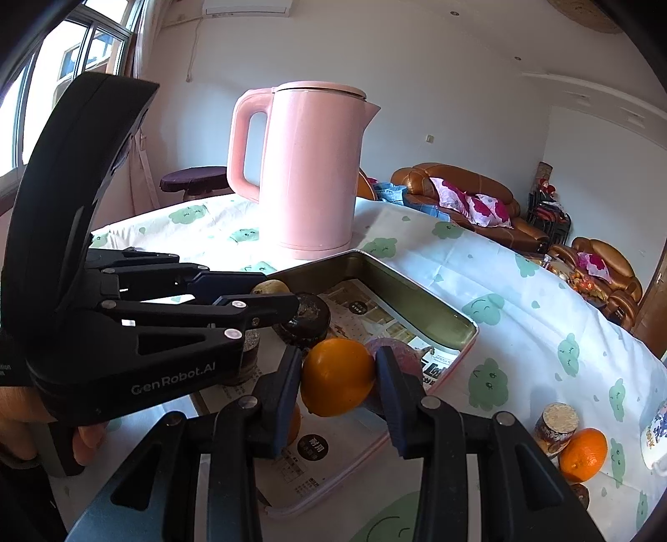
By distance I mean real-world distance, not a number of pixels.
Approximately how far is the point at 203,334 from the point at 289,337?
124 millimetres

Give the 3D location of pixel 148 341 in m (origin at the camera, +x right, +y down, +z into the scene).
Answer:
(-0.061, 0.018, 0.066)

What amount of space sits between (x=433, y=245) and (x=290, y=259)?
0.664ft

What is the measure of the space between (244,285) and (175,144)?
2404mm

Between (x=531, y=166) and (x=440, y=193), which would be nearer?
(x=440, y=193)

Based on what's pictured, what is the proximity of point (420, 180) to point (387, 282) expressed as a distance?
7.744ft

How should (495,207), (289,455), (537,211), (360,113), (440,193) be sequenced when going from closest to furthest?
(289,455), (360,113), (440,193), (495,207), (537,211)

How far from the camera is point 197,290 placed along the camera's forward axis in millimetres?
135

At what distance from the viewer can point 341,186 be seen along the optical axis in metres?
0.302

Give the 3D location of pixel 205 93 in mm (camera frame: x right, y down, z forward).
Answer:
(-1136, -1676, 1516)

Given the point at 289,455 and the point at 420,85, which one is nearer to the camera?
the point at 289,455

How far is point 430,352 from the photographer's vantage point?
0.701ft

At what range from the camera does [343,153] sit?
0.276 m

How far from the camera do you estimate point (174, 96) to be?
1.410 metres

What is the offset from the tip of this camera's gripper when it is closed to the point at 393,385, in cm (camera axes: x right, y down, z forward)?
(2.0, 0.0, -4.1)

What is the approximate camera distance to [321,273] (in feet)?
0.809

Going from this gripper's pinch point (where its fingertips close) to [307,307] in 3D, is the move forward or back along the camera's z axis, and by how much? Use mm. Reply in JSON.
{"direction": "forward", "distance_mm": 74}

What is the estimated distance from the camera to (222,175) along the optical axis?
5.285 feet

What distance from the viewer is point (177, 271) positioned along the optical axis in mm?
128

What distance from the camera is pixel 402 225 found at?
1.245 feet

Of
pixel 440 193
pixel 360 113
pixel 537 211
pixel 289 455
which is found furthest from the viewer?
pixel 537 211

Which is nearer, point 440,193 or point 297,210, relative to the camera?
point 297,210

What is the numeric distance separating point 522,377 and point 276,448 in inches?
9.71

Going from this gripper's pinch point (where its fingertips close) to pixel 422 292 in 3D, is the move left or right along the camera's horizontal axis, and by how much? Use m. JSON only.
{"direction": "right", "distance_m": 0.076}

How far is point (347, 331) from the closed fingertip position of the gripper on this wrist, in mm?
99

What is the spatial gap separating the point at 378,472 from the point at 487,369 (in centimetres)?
14.8

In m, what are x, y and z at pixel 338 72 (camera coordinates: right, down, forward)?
(0.015, -1.999, 1.763)
